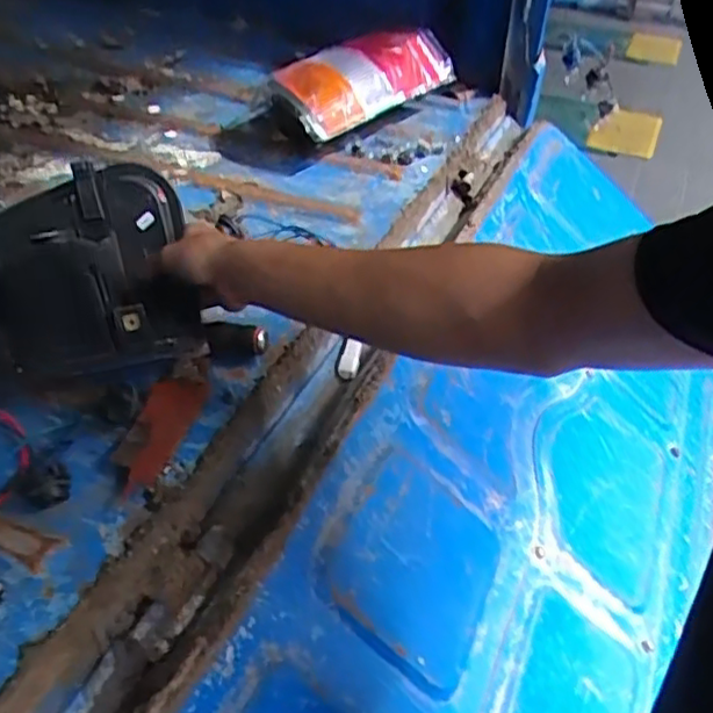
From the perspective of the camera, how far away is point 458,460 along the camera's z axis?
2.206 feet

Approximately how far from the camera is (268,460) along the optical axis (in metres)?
0.622

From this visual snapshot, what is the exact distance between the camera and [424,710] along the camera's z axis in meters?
0.536

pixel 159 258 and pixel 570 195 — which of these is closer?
pixel 159 258

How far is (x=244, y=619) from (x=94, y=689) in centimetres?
10.0

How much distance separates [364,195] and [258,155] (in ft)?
0.545

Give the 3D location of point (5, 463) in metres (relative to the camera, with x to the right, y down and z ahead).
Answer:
(-0.267, 0.082, 0.564)

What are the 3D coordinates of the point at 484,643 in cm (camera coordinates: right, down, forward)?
(10.3, 23.0, 59.3)

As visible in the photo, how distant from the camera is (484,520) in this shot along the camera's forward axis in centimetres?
66.2

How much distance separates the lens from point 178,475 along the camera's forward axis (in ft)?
1.813

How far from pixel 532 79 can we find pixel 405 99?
237 mm

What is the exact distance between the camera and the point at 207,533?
54.7cm

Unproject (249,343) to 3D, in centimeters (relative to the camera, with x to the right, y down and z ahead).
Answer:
(-9.6, -1.2, 66.2)

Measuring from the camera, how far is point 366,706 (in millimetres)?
508

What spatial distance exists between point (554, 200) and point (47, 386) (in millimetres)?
711

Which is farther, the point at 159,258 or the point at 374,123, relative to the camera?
the point at 374,123

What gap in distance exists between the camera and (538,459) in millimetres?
736

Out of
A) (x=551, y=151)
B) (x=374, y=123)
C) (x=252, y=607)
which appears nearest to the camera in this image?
(x=252, y=607)

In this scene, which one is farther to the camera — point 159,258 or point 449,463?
point 449,463

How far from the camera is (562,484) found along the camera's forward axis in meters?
0.740

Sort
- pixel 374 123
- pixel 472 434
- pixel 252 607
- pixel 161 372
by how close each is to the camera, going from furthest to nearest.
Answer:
pixel 374 123
pixel 472 434
pixel 161 372
pixel 252 607

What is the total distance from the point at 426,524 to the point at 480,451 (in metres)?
0.108

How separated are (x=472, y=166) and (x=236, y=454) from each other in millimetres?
576
